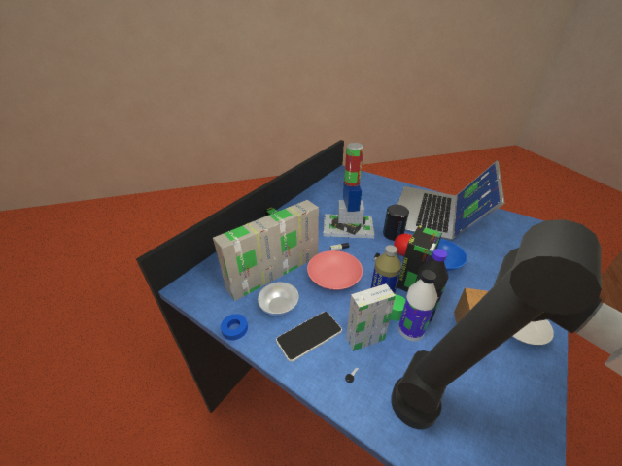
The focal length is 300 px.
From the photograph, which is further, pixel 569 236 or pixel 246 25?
pixel 246 25

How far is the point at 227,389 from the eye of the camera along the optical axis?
1402 mm

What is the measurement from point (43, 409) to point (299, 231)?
151.9cm

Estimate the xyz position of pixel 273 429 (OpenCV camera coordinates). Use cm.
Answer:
(-16.2, 85.1, 129.8)

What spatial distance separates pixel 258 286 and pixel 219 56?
7.693ft

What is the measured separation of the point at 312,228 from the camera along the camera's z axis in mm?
907

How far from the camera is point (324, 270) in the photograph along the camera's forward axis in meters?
0.940

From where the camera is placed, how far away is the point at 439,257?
2.211 feet

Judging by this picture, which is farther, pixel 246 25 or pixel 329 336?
pixel 246 25

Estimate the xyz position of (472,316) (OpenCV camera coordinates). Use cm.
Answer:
(22.2, 11.4, 41.2)

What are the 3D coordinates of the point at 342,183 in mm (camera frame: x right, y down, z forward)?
(148, -235, 1411)

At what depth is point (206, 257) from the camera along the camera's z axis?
99.2 centimetres

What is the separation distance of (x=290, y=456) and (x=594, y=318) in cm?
125.7

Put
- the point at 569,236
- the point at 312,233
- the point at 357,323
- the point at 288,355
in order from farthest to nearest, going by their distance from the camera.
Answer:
1. the point at 312,233
2. the point at 288,355
3. the point at 357,323
4. the point at 569,236

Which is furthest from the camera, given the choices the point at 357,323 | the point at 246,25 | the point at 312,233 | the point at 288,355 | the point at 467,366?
the point at 246,25

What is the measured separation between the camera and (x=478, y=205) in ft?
3.402

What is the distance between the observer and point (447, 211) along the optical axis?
1.192 metres

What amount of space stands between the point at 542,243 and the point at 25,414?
2.016 m

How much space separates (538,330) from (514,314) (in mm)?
545

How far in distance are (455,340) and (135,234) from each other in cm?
256.0

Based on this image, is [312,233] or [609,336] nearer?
[609,336]

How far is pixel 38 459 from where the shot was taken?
1.216 metres

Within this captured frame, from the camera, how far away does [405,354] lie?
2.349 feet
